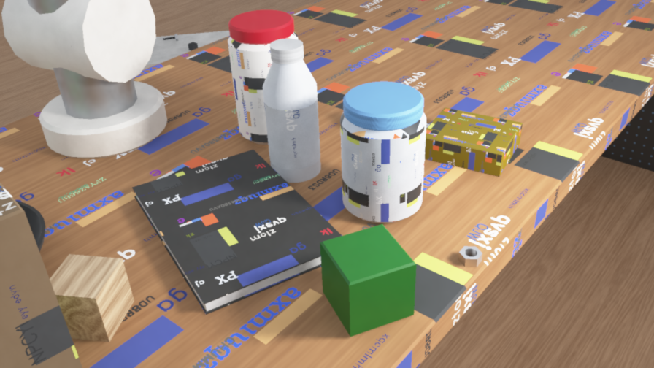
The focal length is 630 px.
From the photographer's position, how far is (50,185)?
62.9 centimetres

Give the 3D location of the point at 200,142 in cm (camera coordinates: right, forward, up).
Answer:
(-13.9, 69.1, 4.5)

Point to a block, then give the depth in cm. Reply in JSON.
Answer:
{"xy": [93, 296], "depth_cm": 42.8}

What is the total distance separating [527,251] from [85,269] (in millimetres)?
1318

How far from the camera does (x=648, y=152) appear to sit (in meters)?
1.845

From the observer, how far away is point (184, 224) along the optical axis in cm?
54.5

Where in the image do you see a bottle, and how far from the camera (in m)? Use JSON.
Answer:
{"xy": [291, 113], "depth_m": 0.575}

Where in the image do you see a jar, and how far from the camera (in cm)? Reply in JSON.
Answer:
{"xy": [382, 151], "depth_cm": 50.8}

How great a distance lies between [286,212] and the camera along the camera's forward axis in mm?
555

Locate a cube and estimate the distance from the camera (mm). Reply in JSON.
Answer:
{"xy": [368, 279], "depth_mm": 421}

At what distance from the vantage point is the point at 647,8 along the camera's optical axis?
100.6 cm

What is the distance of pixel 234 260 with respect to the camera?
1.648 ft

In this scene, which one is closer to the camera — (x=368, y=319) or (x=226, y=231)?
(x=368, y=319)

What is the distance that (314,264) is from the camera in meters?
0.507

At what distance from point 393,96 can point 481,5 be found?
612 millimetres

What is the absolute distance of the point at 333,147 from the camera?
67.2 centimetres

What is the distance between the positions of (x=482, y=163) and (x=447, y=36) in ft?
1.259

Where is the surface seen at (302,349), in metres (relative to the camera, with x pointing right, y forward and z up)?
(-0.017, 0.437, -0.115)

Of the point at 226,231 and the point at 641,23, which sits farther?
the point at 641,23

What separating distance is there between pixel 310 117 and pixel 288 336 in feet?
0.725
